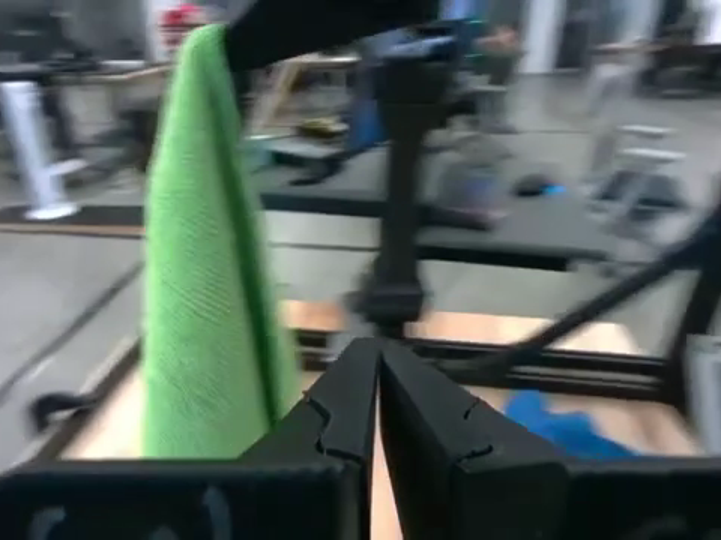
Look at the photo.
I want the one farther from the camera, the spot at 51,368 or the spot at 497,213. Answer in a sentence.
Answer: Between the spot at 51,368 and the spot at 497,213, the object deeper in the scene is the spot at 51,368.
For this image, is the camera closer to the spot at 200,83 or not, when compared with the spot at 706,408?
Answer: yes
Does the spot at 337,375 lie beyond 10 cm of the camera?
Answer: no
If I drew a straight line from the spot at 496,167 to the spot at 451,321, how long would it be, in cm? Answer in a sentence.
Answer: The segment joining the spot at 496,167 and the spot at 451,321 has a length of 60 cm.
Which one's nearer, the spot at 451,321 or the spot at 496,167? Answer in a sentence.
Answer: Of the spot at 451,321 and the spot at 496,167, the one in front from the camera's view is the spot at 451,321.
How much distance lies between the spot at 706,408 and the spot at 51,368, point to point, in cm? Answer in a sentence.
Answer: The Euclidean distance from the spot at 706,408 to the spot at 51,368 measures 226 cm.
